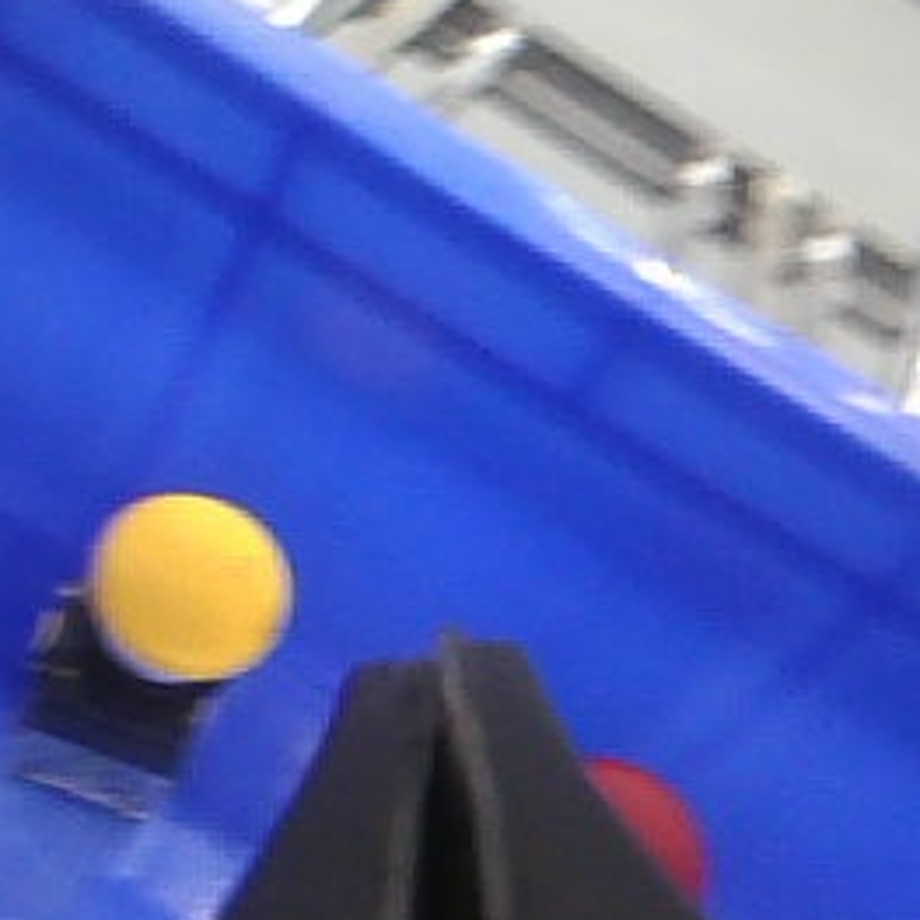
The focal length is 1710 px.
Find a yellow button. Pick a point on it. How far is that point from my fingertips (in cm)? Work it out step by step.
Where the fingertips would meet: at (439, 783), depth ≈ 11.7 cm
Yellow button: at (187, 571), depth ≈ 32.1 cm
Ahead = object depth − fingertip depth = 32.1 − 11.7 = 20.4 cm
Right of the fingertips ≈ -4.6 cm
Down from the fingertips ≈ 1.6 cm
Distance = √(ahead² + right² + down²) = √(20.4² + (-4.6)² + 1.6²) = 21.0 cm
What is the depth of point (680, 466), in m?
0.313
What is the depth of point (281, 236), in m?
0.316
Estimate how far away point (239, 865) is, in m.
0.369
